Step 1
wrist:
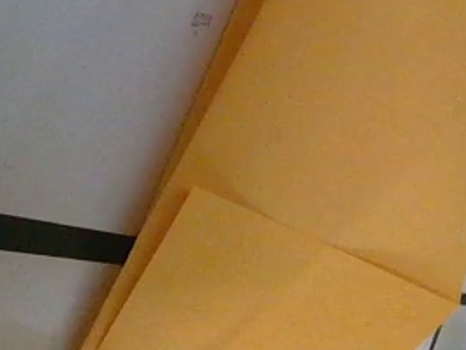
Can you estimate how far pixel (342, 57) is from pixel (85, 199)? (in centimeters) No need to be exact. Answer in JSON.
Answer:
{"result_cm": 5}
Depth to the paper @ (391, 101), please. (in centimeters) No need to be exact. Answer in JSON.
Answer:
{"result_cm": 12}
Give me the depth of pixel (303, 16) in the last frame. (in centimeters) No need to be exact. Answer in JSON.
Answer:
{"result_cm": 10}
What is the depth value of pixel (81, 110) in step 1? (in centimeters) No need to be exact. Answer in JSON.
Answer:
{"result_cm": 8}
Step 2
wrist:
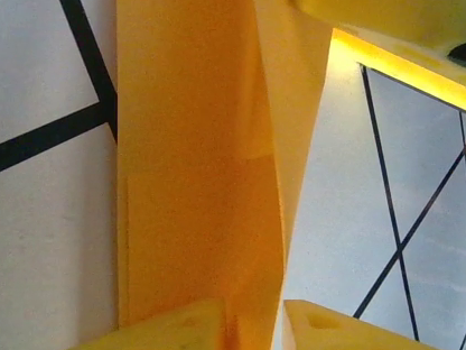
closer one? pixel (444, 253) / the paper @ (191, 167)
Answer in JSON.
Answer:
{"result": "paper @ (191, 167)"}
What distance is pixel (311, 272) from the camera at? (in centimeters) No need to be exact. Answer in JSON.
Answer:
{"result_cm": 14}
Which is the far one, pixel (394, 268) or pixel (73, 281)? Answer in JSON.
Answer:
{"result": "pixel (394, 268)"}
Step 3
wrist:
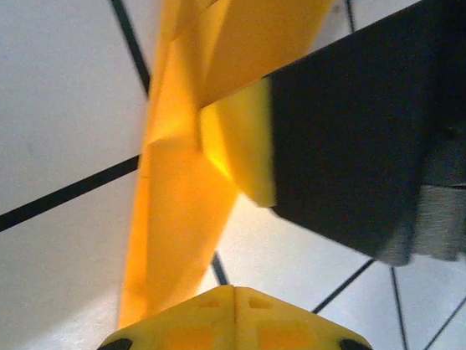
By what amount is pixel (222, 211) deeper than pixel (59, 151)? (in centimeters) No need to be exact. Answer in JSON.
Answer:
{"result_cm": 3}
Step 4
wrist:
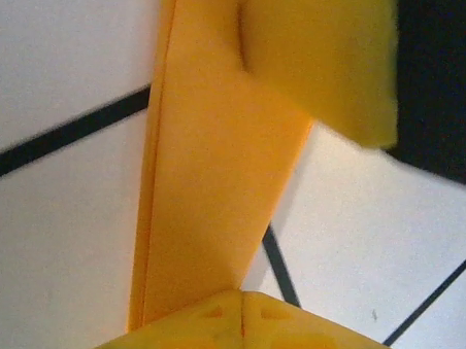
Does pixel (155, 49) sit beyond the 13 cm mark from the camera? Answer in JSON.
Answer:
{"result": false}
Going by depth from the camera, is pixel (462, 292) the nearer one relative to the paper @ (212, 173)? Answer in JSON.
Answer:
{"result": false}
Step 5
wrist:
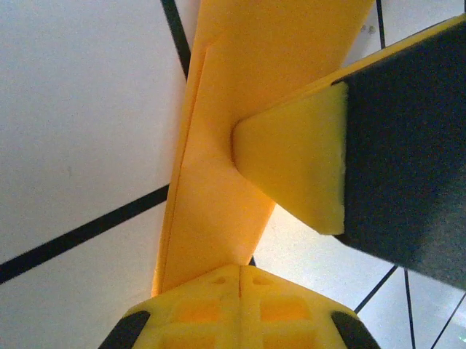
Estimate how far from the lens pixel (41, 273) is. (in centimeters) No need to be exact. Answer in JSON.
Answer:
{"result_cm": 6}
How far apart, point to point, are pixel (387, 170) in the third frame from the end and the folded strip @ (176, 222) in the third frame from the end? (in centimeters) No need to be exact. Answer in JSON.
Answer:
{"result_cm": 7}
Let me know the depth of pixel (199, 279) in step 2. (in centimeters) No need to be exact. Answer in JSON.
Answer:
{"result_cm": 10}
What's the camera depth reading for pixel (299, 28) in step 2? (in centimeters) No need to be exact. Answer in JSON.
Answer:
{"result_cm": 9}
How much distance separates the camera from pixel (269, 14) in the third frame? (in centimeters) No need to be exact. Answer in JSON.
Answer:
{"result_cm": 12}
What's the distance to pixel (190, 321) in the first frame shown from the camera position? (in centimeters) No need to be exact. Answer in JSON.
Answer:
{"result_cm": 10}
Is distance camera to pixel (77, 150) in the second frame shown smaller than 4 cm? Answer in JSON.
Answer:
{"result": false}
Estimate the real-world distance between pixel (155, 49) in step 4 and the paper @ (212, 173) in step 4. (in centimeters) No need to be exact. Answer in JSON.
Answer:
{"result_cm": 3}
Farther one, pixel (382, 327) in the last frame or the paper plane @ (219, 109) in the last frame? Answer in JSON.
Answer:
{"result": "pixel (382, 327) in the last frame"}
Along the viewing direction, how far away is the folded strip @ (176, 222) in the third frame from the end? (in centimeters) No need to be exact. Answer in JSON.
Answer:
{"result_cm": 11}
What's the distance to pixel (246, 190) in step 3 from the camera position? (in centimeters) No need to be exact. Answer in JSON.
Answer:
{"result_cm": 9}
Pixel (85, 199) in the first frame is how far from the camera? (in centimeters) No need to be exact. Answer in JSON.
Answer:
{"result_cm": 8}
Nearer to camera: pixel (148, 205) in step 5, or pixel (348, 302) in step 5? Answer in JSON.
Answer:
{"result": "pixel (148, 205) in step 5"}
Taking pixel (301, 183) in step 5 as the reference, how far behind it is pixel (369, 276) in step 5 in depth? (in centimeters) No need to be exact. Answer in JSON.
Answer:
{"result_cm": 8}
